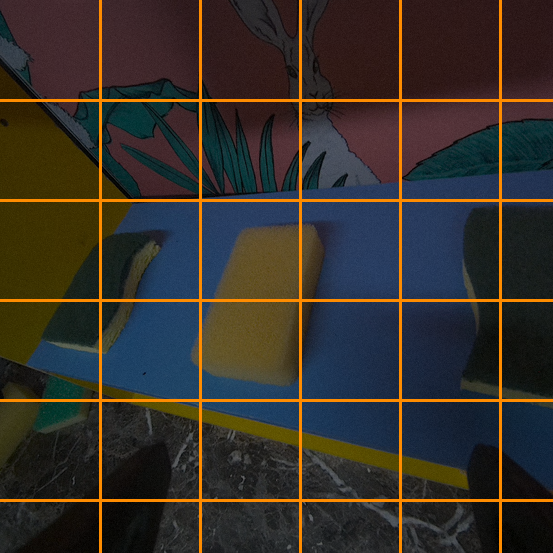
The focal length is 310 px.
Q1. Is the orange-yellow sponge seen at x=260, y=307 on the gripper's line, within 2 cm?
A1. nope

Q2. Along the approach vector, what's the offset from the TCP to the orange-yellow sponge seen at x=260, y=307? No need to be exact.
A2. around 12 cm

